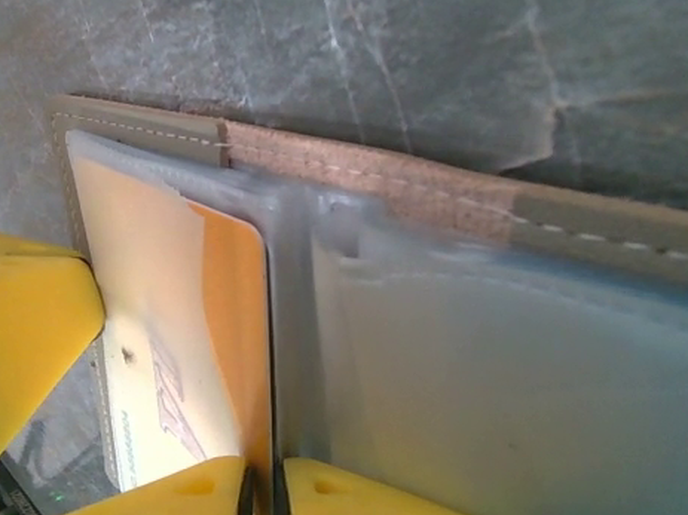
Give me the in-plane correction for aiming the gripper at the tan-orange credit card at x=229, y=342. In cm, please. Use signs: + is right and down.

(-0.6, -2.2)

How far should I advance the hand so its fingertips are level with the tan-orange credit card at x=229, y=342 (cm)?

0.8

